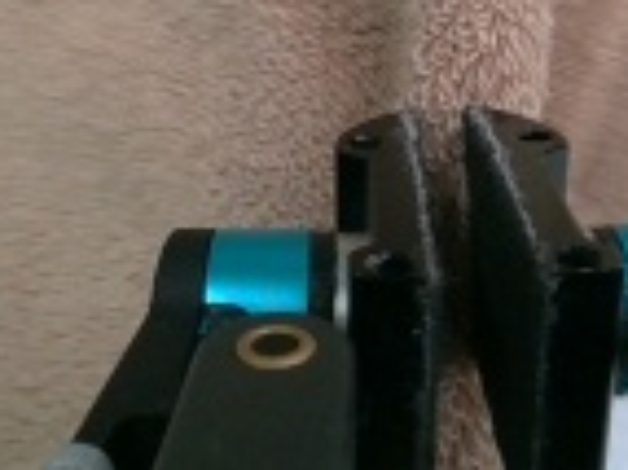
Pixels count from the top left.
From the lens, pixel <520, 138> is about 9 centimeters away.
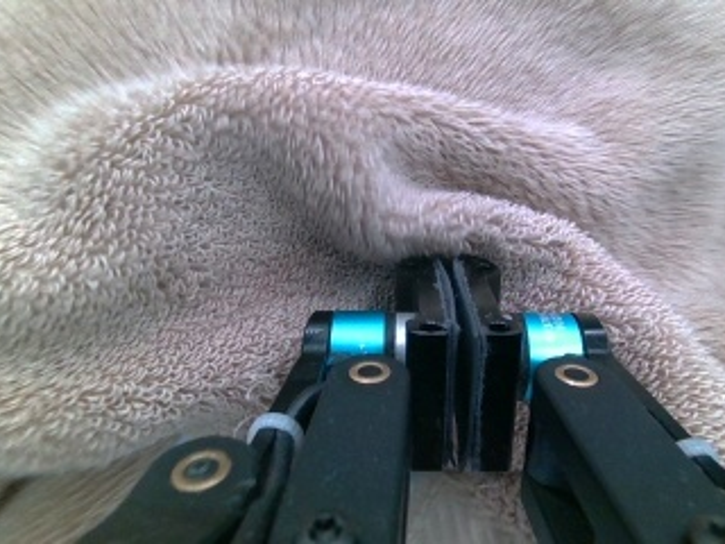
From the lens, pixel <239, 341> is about 11 centimeters away.
